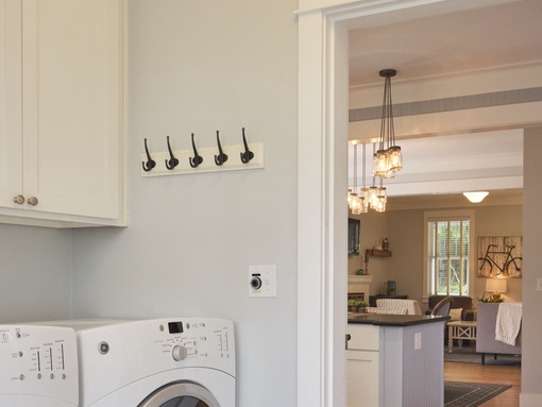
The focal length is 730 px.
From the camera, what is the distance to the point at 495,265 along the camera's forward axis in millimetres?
11930

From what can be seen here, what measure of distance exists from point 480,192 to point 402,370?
581 cm

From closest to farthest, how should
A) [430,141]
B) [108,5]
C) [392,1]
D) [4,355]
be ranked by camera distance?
[4,355] → [392,1] → [108,5] → [430,141]

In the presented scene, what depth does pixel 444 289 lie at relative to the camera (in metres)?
12.6

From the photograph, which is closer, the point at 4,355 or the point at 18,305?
the point at 4,355

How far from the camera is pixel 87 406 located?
194 centimetres

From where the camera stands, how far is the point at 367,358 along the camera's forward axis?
14.0 ft

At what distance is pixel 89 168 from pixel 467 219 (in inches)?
415

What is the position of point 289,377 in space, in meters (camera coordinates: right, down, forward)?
(0.06, 0.59, 2.44)

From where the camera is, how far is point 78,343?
1.96 m

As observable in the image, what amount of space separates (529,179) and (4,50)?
15.6 feet

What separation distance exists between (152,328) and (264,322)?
470 millimetres

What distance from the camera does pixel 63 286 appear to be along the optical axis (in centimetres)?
293

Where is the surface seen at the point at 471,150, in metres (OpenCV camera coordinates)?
(2.35, -0.61, 8.55)

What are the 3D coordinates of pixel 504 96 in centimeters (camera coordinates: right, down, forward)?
(166, -75, 522)

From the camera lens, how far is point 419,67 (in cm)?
524

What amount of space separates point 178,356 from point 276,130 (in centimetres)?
83

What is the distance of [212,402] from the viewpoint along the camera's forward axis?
2351 millimetres

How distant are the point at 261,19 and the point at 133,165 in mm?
716

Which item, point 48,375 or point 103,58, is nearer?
point 48,375

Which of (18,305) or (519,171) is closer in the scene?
(18,305)

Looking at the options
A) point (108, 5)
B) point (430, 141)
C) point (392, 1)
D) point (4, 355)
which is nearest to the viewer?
point (4, 355)

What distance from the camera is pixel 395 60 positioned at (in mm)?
5042
